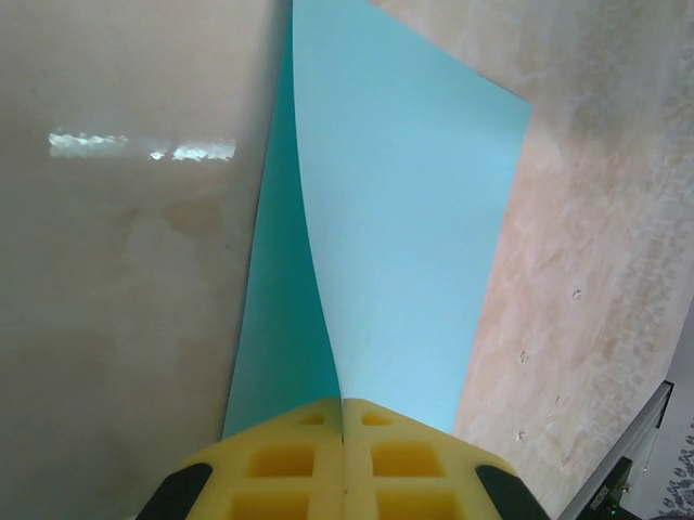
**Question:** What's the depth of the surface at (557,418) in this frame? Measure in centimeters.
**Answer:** The camera is 26.2 cm from the surface at (557,418).

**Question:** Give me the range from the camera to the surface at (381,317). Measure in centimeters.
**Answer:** I'd say 11.5 cm.

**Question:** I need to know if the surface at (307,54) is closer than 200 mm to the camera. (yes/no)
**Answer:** Yes.

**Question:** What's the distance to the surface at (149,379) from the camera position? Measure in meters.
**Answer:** Depth: 0.076 m.

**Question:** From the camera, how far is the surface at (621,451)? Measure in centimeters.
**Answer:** It's 48.1 cm away.

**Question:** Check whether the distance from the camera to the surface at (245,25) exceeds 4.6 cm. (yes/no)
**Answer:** Yes.

